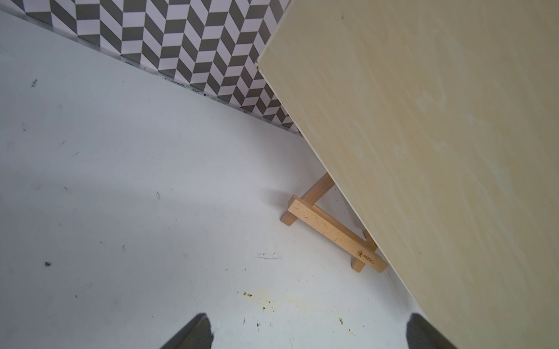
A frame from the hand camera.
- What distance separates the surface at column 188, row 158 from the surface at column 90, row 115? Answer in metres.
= 0.124
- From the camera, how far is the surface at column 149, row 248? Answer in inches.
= 9.5
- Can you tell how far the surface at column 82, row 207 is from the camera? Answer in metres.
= 0.234
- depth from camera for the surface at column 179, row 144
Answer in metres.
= 0.349
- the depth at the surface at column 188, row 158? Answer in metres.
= 0.342
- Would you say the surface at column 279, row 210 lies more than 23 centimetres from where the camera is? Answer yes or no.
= Yes.
